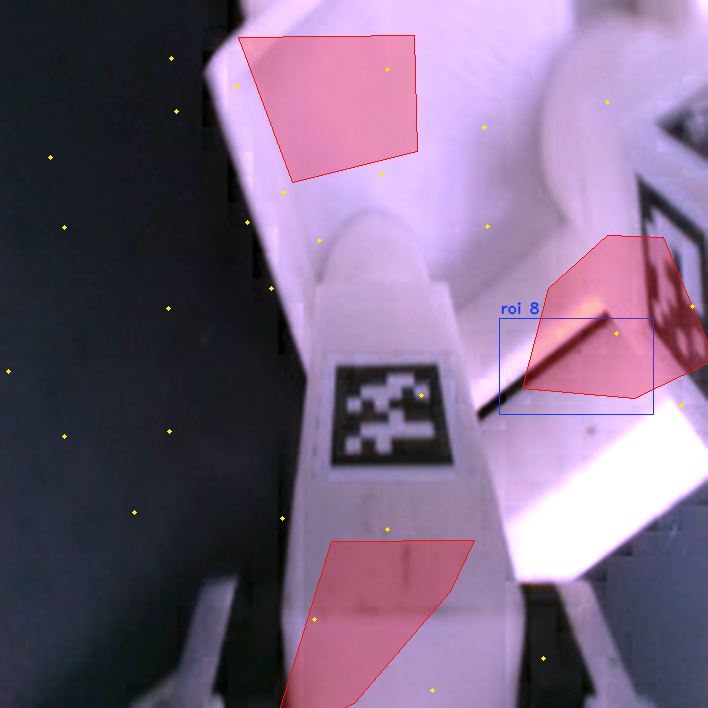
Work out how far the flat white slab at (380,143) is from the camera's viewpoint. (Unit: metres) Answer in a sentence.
The flat white slab at (380,143) has a depth from the camera of 0.140 metres.
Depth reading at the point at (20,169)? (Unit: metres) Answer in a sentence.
The estimated depth of the point at (20,169) from the camera is 0.135 metres.
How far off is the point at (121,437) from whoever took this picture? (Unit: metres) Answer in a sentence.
The distance from the camera to the point at (121,437) comes out to 0.156 metres.
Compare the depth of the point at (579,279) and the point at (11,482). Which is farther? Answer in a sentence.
Comparing the point at (11,482) and the point at (579,279), the more distant object is the point at (11,482).
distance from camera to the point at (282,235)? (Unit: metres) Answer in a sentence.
The camera sees the point at (282,235) at a depth of 0.122 metres.
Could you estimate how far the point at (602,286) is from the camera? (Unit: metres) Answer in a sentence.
From where the picture was taken, the point at (602,286) is about 0.125 metres away.
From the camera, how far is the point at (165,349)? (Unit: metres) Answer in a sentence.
Looking through the camera, the point at (165,349) is about 0.150 metres away.
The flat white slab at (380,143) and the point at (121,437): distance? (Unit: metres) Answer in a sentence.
Taking depth into account, the flat white slab at (380,143) and the point at (121,437) are 0.095 metres apart.
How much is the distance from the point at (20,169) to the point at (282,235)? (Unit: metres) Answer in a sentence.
Measured in 3D, the distance from the point at (20,169) to the point at (282,235) is 0.075 metres.
